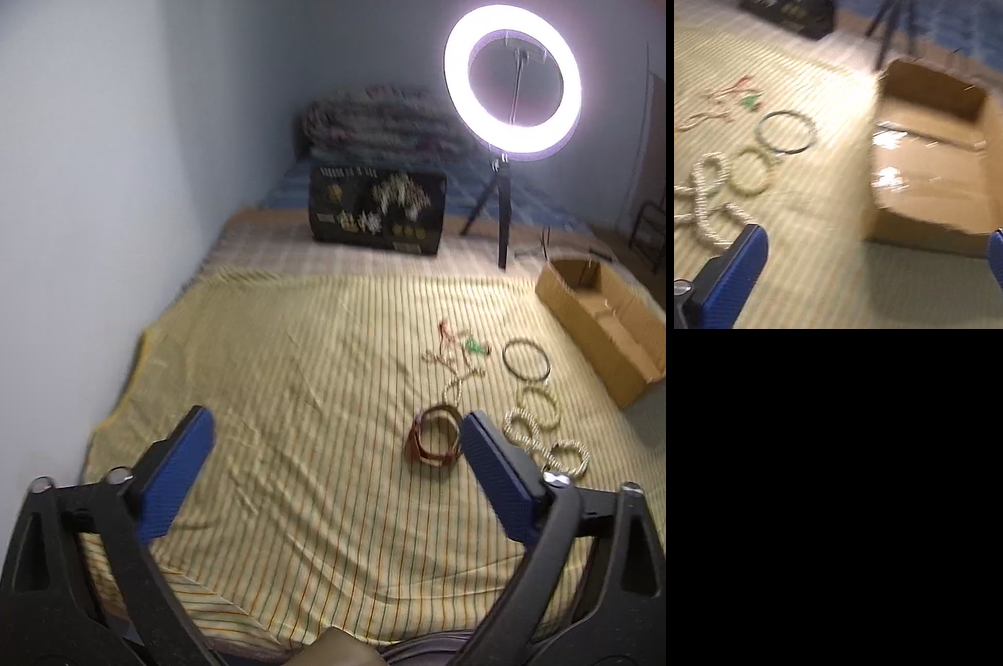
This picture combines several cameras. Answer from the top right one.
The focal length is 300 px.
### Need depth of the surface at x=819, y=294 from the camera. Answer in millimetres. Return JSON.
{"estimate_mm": 244}

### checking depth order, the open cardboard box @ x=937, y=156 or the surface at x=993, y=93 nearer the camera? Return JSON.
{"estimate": "open cardboard box @ x=937, y=156"}

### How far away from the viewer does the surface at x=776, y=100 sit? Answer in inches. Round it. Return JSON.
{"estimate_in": 16}

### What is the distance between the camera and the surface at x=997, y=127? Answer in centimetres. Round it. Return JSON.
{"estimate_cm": 37}

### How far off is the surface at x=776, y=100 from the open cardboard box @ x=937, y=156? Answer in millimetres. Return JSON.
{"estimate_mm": 228}

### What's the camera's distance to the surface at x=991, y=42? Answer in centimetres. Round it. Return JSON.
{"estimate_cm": 82}

